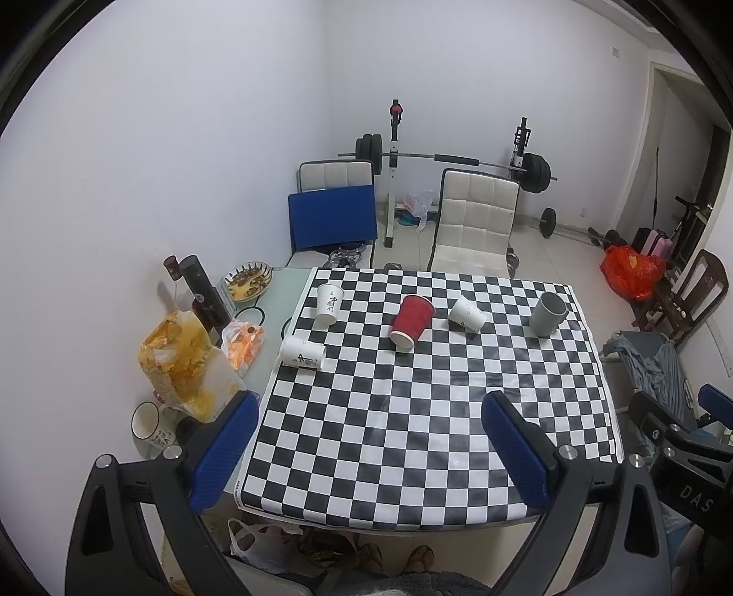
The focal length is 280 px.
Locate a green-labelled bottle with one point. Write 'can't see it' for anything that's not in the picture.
can't see it
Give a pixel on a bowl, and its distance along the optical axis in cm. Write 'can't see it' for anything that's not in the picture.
<248, 281>, 83.8 cm
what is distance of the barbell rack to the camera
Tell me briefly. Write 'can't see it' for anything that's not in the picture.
I'd say 180.6 cm.
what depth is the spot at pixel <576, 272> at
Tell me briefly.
195.2 cm.
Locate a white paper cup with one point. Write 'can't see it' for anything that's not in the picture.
<466, 314>
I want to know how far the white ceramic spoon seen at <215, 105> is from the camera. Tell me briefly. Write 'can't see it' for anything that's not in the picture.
can't see it
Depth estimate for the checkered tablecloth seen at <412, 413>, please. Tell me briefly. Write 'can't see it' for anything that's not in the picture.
Looks like 56.3 cm.
